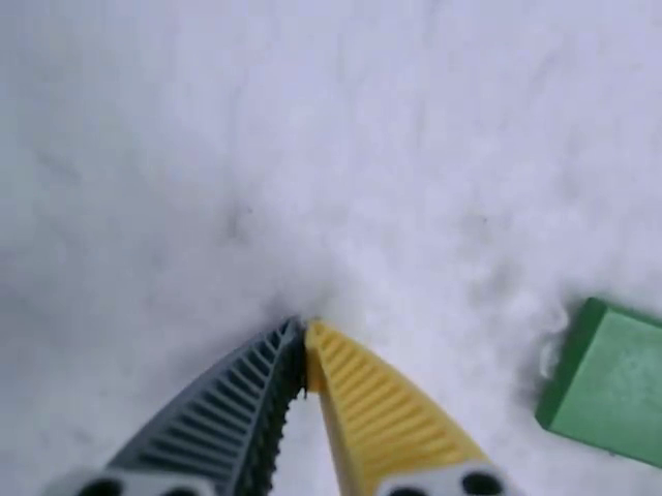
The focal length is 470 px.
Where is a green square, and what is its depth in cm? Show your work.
Pixel: (605, 383)
Edges: (595, 446), (640, 313)
Span in the image = sqrt((640 - 595)^2 + (446 - 313)^2) = 140 px
Real span: about 3.5 cm
Depth = focal length * real span / span in the image = 470 * 3.5 / 140 = 11.8 cm
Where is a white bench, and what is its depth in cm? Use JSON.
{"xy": [311, 124], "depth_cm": 11.3}
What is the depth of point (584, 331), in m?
0.116
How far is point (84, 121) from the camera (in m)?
0.114
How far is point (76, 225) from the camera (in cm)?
11.9
